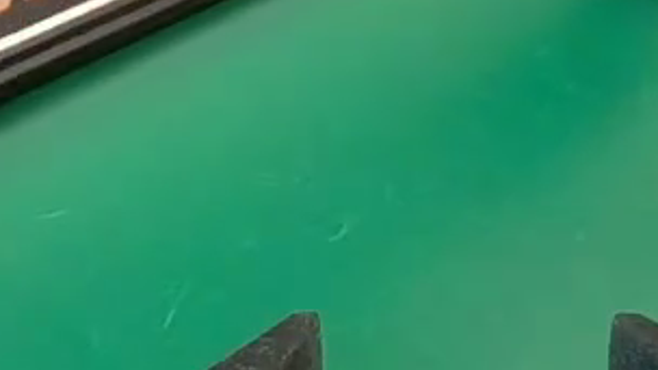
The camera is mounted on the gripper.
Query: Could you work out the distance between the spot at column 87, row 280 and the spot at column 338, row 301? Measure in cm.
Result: Around 12.5 centimetres.
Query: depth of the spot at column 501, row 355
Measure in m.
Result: Around 0.354 metres.
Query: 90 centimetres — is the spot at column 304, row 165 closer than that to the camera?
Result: Yes.
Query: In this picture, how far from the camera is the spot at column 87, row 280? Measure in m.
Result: Around 0.359 metres.
